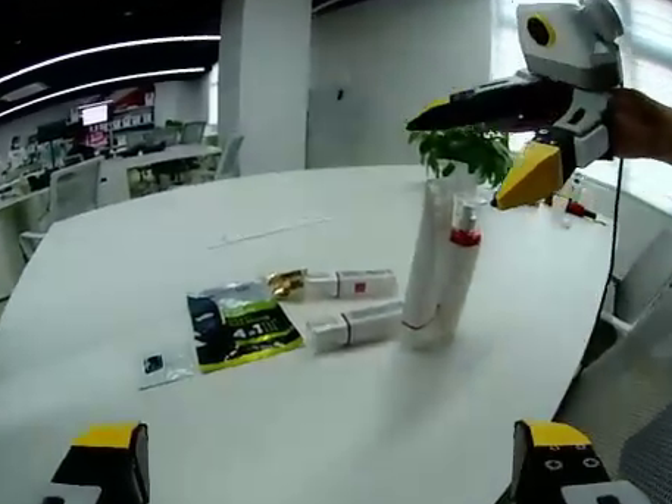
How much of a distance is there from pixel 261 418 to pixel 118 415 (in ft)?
0.479

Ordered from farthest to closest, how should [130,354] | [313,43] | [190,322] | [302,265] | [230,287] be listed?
[313,43] > [302,265] > [230,287] > [190,322] > [130,354]

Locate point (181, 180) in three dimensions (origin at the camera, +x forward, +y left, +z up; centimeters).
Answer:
(331.9, 182.0, 89.6)

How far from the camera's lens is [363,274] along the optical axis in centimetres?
42.7

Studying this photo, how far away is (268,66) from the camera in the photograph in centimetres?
266.7

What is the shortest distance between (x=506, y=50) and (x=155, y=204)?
274.8 cm

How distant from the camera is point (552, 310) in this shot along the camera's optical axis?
0.412 metres

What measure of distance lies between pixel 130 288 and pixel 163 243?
0.182 m

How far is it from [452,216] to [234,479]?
0.300 metres

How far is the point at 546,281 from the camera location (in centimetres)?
50.8

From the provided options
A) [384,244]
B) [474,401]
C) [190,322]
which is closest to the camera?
[474,401]

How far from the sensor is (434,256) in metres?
0.284

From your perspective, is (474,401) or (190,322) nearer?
(474,401)

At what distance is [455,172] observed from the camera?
99.8 centimetres

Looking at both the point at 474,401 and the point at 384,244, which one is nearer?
the point at 474,401

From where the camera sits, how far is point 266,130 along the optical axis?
9.647 feet

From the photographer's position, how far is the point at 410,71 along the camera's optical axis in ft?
8.766

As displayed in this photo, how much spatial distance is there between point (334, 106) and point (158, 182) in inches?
108.41

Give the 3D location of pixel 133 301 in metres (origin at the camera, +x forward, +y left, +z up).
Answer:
(0.381, 0.297, -0.066)

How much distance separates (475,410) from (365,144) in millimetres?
3395

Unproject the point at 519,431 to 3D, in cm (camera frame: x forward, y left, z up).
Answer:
(8.6, -6.9, -6.4)

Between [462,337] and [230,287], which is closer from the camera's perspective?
[462,337]

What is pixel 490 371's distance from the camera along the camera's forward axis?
299 mm
